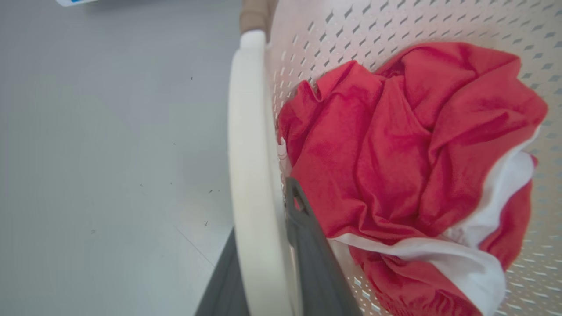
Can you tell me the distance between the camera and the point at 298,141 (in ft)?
0.55

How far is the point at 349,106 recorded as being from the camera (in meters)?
0.16

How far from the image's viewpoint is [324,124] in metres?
0.16

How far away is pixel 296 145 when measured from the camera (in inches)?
6.58

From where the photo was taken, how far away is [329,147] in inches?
6.26

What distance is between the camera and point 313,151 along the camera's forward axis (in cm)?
15.9
